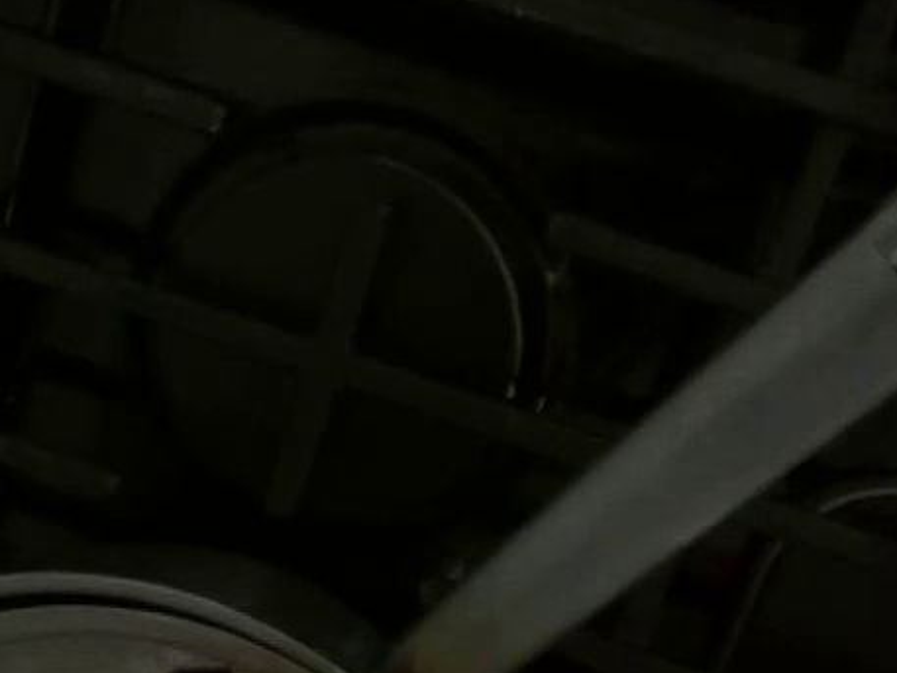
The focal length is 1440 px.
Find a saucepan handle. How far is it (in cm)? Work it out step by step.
Position in the image: (719, 444)
Edge pixels: (677, 390), (766, 489)
Size in the image = √((766 - 677)² + (489 - 390)²) = 133 px
Actual size ≈ 2.5 cm
Depth = focal length · actual size / size in the image = 1440 · 2.5 / 133 = 27.1 cm
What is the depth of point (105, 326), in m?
0.419
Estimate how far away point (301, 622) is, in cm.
33.4
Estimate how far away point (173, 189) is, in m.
0.414
